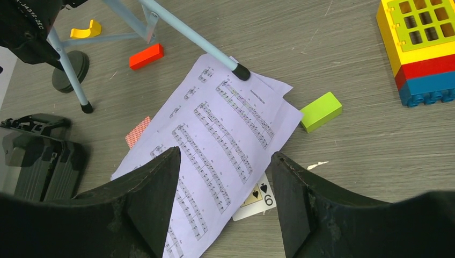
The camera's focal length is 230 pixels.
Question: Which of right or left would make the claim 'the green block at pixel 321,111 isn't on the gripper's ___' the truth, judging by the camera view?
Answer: Left

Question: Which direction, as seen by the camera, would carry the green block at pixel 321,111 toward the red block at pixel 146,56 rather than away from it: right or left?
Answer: Left

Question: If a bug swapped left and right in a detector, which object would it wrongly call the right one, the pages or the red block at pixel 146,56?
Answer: The red block

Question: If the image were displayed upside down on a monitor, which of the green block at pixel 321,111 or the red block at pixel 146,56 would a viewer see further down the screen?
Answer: The red block

